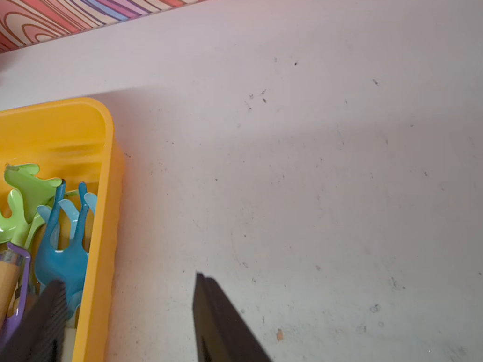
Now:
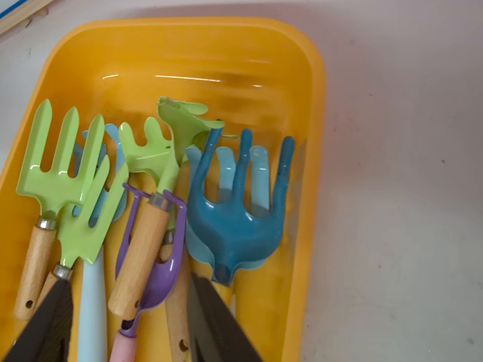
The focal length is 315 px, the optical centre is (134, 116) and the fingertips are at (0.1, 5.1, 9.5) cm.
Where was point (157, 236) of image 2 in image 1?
[5, 288]
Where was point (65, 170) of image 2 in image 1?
out of view
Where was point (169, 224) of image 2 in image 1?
[20, 278]
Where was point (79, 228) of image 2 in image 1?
out of view
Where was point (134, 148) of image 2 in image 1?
[1, 221]
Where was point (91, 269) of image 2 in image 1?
out of view
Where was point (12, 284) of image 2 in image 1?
out of view
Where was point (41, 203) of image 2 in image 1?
out of view
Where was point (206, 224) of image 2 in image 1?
[52, 269]
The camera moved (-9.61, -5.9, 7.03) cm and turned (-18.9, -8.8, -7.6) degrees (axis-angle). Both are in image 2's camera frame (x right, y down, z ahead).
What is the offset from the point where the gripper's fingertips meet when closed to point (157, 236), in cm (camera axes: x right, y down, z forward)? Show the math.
Same point in image 1: (5, 288)
Lens distortion: small
Without the rotation = (5, 288) rotated by (18.9, 8.8, 7.6) degrees = (57, 153)
Shift in x = 57 − 157 = -100 px
Pixels from centre = 57 − 134 = -77 px
Depth = (focal length × move right − pixels from centre × move ahead) / shift = (315 × (-9.61) − (-77) × 7.03) / (-100) = (-3027.15 − (-541.31)) / (-100) = -2485.84 / (-100) = 24.9 cm
Right of the camera ≈ 1.8 cm
Down from the camera ≈ 8.8 cm
From the fingertips = (right, down, depth) − fingertips = (1.8, 8.8, 24.9) − (0.1, 5.1, 9.5) = (1.7, 3.7, 15.4) cm
Would closing now pinch that exact spot? no
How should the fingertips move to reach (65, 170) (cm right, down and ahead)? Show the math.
Same point in image 1: out of view, so can't triangulate
Depth ≈ 31.7 cm
Right of the camera ≈ -6.9 cm
Down from the camera ≈ 5.0 cm
From the fingertips = (right, down, depth) − fingertips = (-6.9, 5.0, 31.7) − (0.1, 5.1, 9.5) = (-7.0, -0.1, 22.2) cm
Would closing now pinch that exact spot? no
